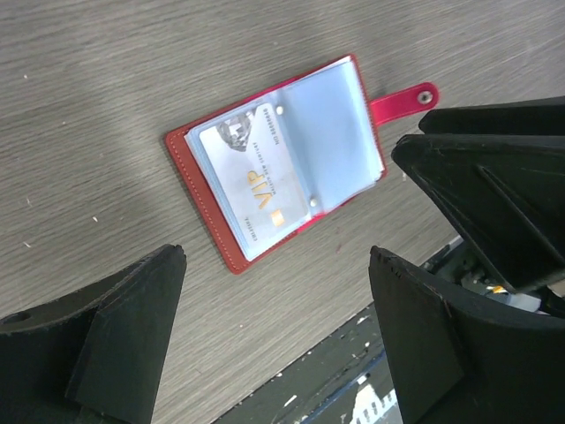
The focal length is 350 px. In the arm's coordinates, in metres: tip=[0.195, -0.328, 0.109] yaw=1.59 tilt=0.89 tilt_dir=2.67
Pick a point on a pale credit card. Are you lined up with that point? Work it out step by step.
Pale credit card: at (245, 149)
Where the gripper would land if lowered vertically: (208, 227)
Offset right in the image ≈ 0.023 m
Offset up in the image ≈ 0.050 m
Image right, in the arm's axes = (cos(yaw), sin(yaw)) = (cos(1.59), sin(1.59)) = (-0.019, 1.000)
Image up, in the arm's axes = (-sin(yaw), cos(yaw)) = (-1.000, -0.019)
Move = offset right * image right + offset up * image up = 0.023 * (-0.019, 1.000) + 0.050 * (-1.000, -0.019) = (-0.050, 0.022) m
Goal = tip + move = (0.195, -0.328) + (-0.050, 0.022) = (0.145, -0.306) m
Distance to move = sqrt((-0.050)^2 + 0.022^2) = 0.055 m
Lined up (within 0.02 m)? 0.055 >= 0.02, so no
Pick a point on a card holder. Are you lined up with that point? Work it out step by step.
Card holder: at (322, 101)
Where the gripper would land if lowered vertically: (208, 227)
Offset right in the image ≈ 0.083 m
Offset up in the image ≈ 0.086 m
Image right, in the arm's axes = (cos(yaw), sin(yaw)) = (cos(1.59), sin(1.59)) = (-0.019, 1.000)
Image up, in the arm's axes = (-sin(yaw), cos(yaw)) = (-1.000, -0.019)
Move = offset right * image right + offset up * image up = 0.083 * (-0.019, 1.000) + 0.086 * (-1.000, -0.019) = (-0.088, 0.081) m
Goal = tip + move = (0.195, -0.328) + (-0.088, 0.081) = (0.107, -0.247) m
Distance to move = sqrt((-0.088)^2 + 0.081^2) = 0.120 m
Lined up (within 0.02 m)? 0.120 >= 0.02, so no
